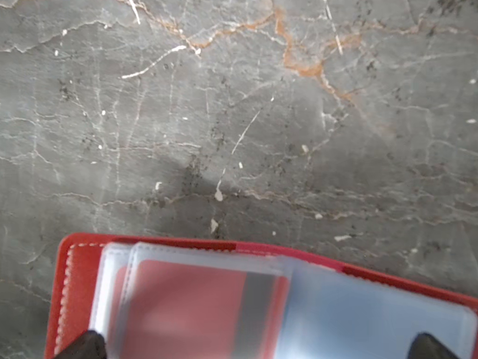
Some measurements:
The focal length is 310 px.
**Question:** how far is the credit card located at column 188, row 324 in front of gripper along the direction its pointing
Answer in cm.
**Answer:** 1.1 cm

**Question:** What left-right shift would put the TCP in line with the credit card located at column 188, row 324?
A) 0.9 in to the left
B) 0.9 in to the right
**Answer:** A) 0.9 in to the left

